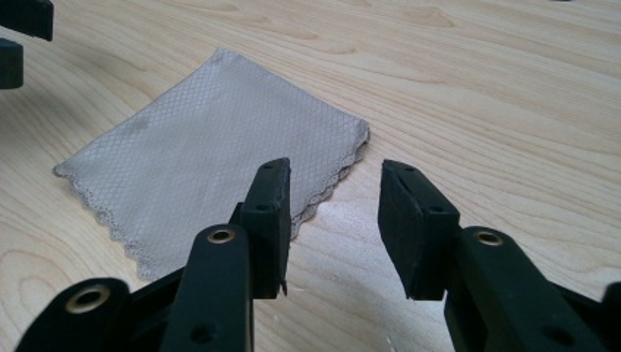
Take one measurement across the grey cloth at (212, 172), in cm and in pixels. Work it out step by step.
True size ≈ 13.2 cm
Edges: (120, 240), (316, 98)
Size in the image = sqrt((316 - 120)^2 + (240 - 98)^2) = 242 px
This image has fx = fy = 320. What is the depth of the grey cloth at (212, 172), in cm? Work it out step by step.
Depth = focal length * true size / size in the image = 320 * 13.2 / 242 = 17.5 cm
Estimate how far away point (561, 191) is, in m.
0.15
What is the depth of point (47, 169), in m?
0.19
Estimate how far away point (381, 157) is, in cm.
17.1
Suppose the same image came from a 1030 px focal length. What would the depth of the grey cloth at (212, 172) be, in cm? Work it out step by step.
Depth = focal length * true size / size in the image = 1030 * 13.2 / 242 = 56.2 cm
